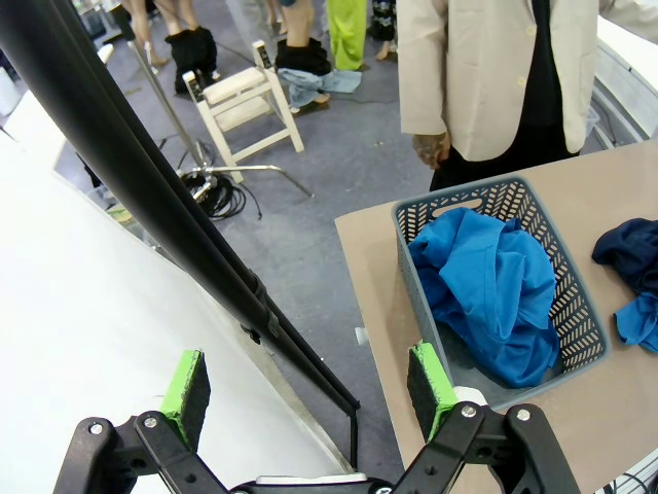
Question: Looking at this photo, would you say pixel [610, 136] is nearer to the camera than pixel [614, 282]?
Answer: no

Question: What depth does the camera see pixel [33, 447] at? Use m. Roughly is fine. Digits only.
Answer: 0.3

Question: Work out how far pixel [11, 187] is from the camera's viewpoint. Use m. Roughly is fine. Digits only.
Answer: 0.6

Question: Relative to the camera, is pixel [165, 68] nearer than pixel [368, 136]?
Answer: no

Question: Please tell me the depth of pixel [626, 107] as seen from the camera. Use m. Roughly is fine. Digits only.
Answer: 1.7

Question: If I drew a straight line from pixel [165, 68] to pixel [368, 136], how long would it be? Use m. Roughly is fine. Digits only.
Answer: 2.1

